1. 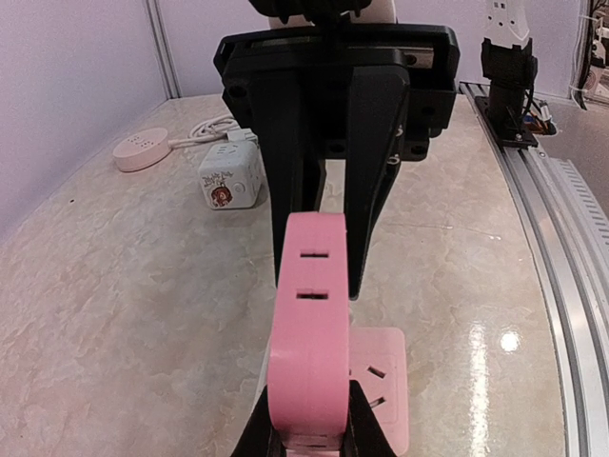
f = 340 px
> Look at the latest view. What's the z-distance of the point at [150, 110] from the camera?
Depth: 764 millimetres.
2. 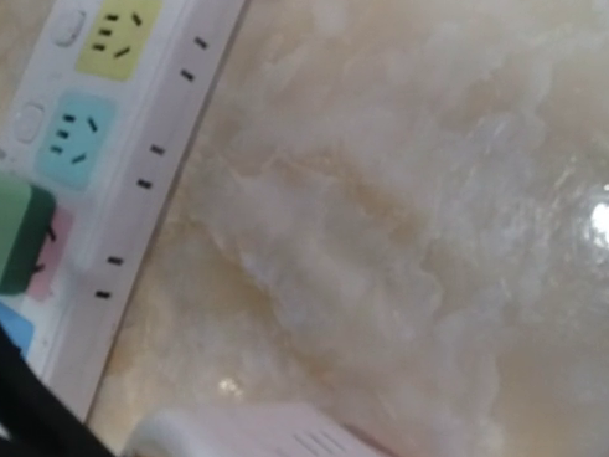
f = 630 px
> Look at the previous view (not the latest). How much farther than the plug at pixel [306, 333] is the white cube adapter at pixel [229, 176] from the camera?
The white cube adapter at pixel [229, 176] is farther by 278 millimetres.
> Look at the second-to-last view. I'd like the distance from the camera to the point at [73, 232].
Close to 379 millimetres.
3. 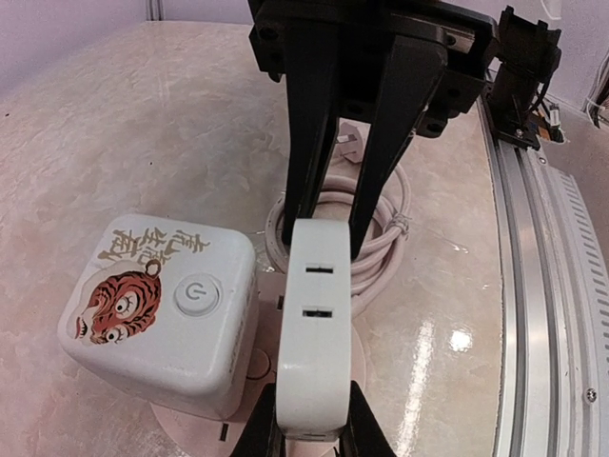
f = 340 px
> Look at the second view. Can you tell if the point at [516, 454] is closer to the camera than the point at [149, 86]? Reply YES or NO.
YES
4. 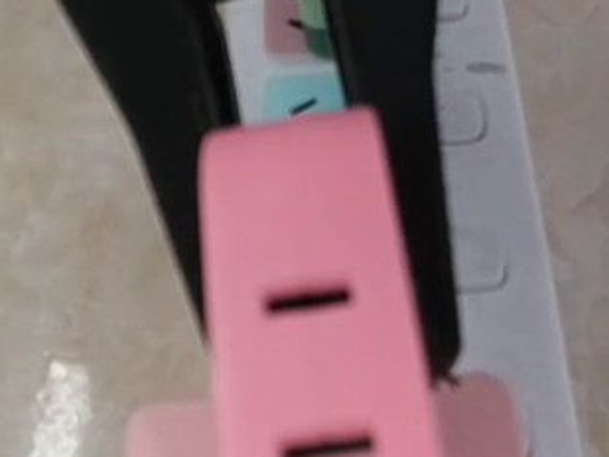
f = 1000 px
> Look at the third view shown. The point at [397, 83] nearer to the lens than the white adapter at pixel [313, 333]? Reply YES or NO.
NO
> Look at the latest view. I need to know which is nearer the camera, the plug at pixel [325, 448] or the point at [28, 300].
The plug at pixel [325, 448].
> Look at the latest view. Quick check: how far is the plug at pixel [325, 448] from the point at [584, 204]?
Around 210 millimetres.
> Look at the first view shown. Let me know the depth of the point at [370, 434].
Somewhere near 62 millimetres.
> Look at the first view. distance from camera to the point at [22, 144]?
That's 428 millimetres.
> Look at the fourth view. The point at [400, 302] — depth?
Estimated at 78 millimetres.
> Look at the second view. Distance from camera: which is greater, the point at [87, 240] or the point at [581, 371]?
The point at [87, 240] is farther.
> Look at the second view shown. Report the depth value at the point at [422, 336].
182 millimetres, roughly.
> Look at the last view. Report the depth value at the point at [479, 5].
311 millimetres, roughly.
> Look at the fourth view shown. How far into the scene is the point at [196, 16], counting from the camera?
109 millimetres or so.
